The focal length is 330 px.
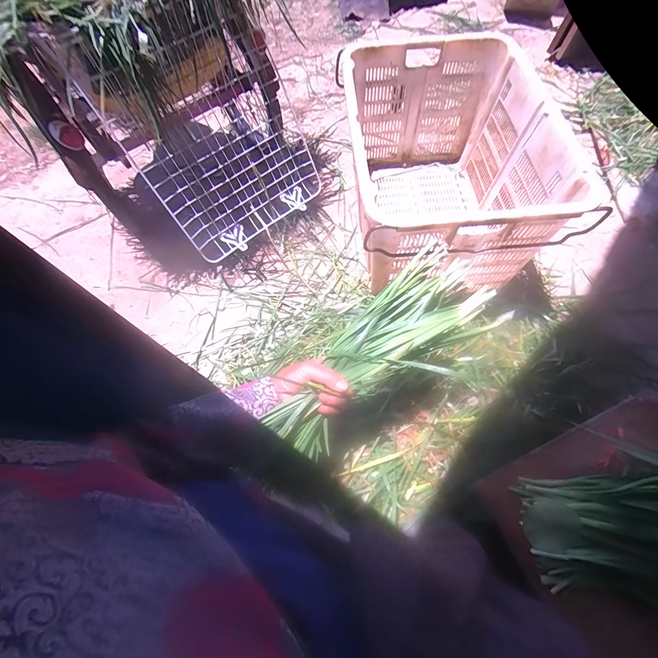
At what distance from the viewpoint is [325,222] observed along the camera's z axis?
1.128m

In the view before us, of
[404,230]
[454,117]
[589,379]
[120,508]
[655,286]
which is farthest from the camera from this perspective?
[454,117]

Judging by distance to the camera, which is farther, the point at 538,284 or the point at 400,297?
the point at 538,284

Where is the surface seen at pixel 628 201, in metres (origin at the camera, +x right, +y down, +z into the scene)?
(1.049, -0.446, 1.140)

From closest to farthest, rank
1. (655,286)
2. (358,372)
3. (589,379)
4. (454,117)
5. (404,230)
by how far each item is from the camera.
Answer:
1. (358,372)
2. (404,230)
3. (589,379)
4. (655,286)
5. (454,117)

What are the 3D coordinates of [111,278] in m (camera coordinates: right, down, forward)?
(-0.683, -0.158, 1.025)

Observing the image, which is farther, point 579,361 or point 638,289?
point 638,289

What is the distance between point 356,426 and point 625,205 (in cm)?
127.4

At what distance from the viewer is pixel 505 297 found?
954mm

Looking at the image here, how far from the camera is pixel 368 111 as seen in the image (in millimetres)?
1078

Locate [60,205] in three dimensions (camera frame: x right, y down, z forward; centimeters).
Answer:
(-95.7, -43.8, 115.8)

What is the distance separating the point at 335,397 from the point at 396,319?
5.29 inches

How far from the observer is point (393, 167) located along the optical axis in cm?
126.5

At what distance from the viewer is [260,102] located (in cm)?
107.9

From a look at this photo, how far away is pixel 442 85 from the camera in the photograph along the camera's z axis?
3.507 ft

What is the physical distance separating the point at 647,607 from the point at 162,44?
3.924 feet

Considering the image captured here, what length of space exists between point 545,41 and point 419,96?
4.005 feet

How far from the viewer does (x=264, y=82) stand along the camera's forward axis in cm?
83.2

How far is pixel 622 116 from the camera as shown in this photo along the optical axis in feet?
4.288

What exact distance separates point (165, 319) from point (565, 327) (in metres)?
1.171

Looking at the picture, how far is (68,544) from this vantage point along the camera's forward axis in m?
0.172

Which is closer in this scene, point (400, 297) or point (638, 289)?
point (400, 297)

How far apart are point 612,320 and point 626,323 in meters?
0.034
